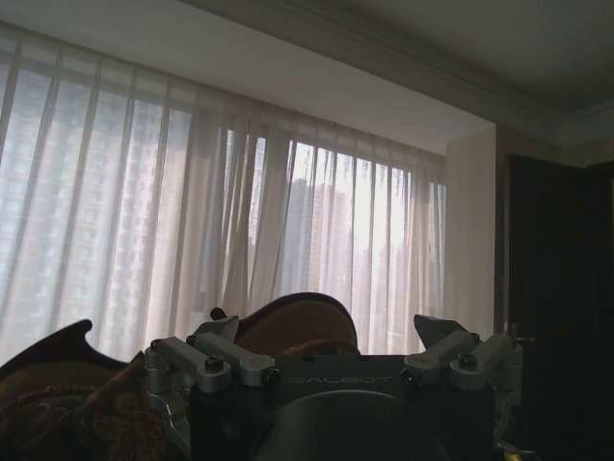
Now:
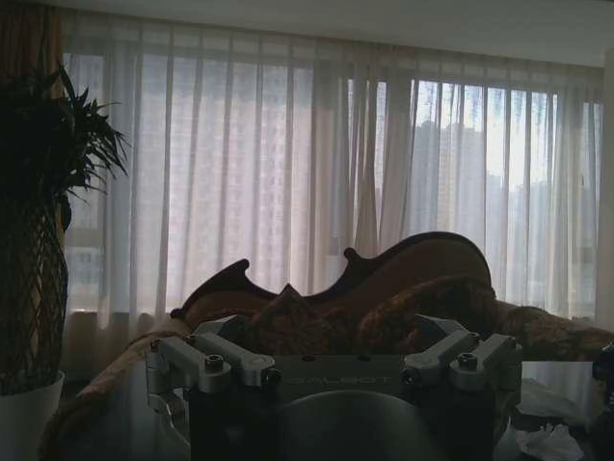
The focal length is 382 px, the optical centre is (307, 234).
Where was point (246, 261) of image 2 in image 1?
[88, 322]
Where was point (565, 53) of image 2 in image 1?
[418, 139]
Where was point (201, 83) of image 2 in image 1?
[55, 105]
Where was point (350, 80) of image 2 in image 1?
[230, 131]
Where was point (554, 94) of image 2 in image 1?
[409, 172]
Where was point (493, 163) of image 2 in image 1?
[360, 227]
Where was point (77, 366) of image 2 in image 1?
out of view
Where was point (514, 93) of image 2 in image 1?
[378, 165]
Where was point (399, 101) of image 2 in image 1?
[277, 159]
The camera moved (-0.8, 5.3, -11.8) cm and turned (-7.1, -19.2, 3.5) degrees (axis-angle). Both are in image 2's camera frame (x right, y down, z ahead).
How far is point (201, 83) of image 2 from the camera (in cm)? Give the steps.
Same point in image 1: (55, 105)
Lens distortion: small
With the camera's turn undone = (55, 105) rotated by (7.1, 19.2, -3.5) degrees = (196, 84)
Shift in x = 196 − 201 = -5 px, too small to triangulate
Estimated depth ≈ 250.4 cm
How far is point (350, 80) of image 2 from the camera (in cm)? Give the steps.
Same point in image 1: (230, 131)
Lens distortion: small
With the camera's turn undone = (230, 131) rotated by (7.1, 19.2, -3.5) degrees = (351, 81)
Shift in x = 351 − 350 = 1 px, too small to triangulate
Estimated depth ≈ 264.7 cm
